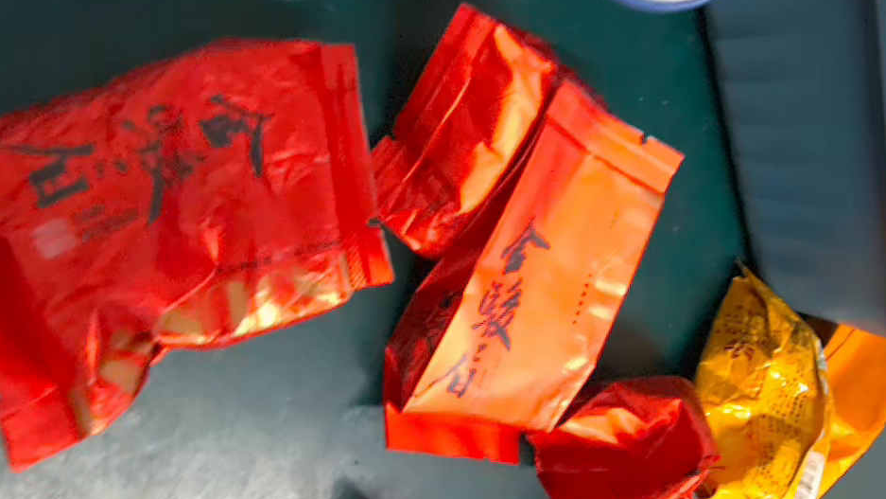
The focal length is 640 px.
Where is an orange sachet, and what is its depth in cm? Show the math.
Location: (496, 344)
Opposite edges: (446, 417), (638, 132)
Apparent size = sqrt((638 - 446)^2 + (417 - 132)^2) = 344 px
Actual size: about 8.6 cm
Depth = focal length * actual size / apparent size = 640 * 8.6 / 344 = 16.0 cm
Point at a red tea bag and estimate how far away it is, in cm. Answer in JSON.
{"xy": [156, 214], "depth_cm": 11.6}
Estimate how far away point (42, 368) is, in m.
0.113
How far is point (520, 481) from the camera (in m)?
0.219
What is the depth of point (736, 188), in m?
0.257
